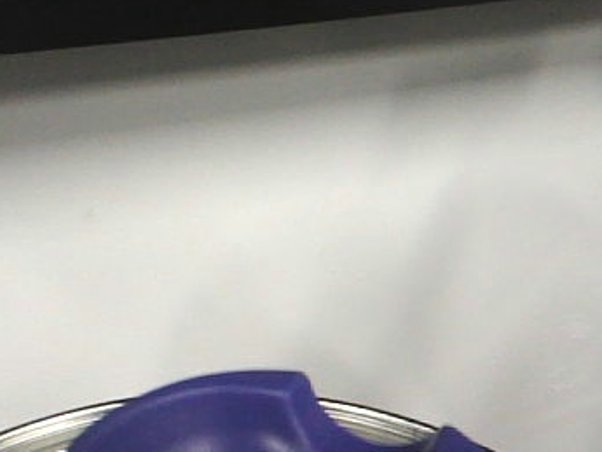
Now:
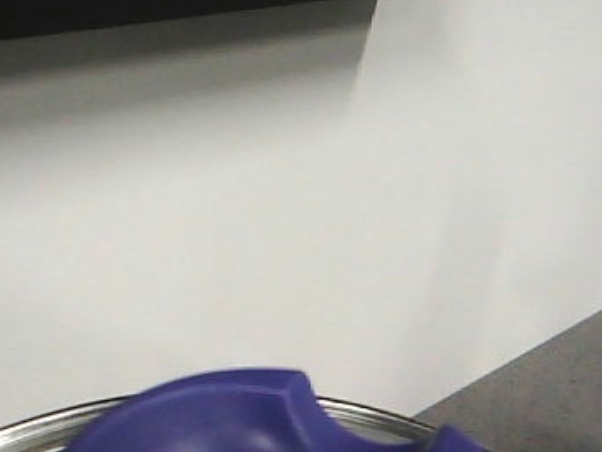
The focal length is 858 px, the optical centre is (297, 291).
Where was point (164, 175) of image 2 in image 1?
[541, 144]
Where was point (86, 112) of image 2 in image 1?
[485, 80]
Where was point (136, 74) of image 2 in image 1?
[534, 45]
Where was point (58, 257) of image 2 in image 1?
[439, 213]
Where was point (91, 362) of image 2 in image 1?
[450, 314]
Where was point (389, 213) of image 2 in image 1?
out of view
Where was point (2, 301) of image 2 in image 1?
[389, 248]
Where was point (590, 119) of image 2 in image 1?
out of view
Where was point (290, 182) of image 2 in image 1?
out of view
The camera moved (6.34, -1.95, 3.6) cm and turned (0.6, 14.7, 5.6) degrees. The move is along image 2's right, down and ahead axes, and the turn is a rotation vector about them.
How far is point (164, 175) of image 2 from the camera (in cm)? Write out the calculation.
Match in image 1: (541, 144)
Lens distortion: small
Without the rotation = (541, 144) rotated by (-0.6, -14.7, -5.6) degrees = (300, 147)
Parallax in x = 300 − 164 = 136 px
Pixels from centre = 300 − 297 = 3 px
Depth = (focal length × move right − pixels from centre × move ahead) ÷ parallax = (858 × 6.34 − 3 × 3.6) ÷ 136 = (5439.72 − 10.8) ÷ 136 = 5428.92 ÷ 136 = 39.9 cm
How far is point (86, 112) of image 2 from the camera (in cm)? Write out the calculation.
Match in image 1: (485, 80)
Lens distortion: small
Without the rotation = (485, 80) rotated by (-0.6, -14.7, -5.6) degrees = (242, 87)
Parallax in x = 242 − 86 = 156 px
Pixels from centre = 242 − 297 = -55 px
Depth = (focal length × move right − pixels from centre × move ahead) ÷ parallax = (858 × 6.34 − (-55) × 3.6) ÷ 156 = (5439.72 − (-198)) ÷ 156 = 5637.72 ÷ 156 = 36.1 cm
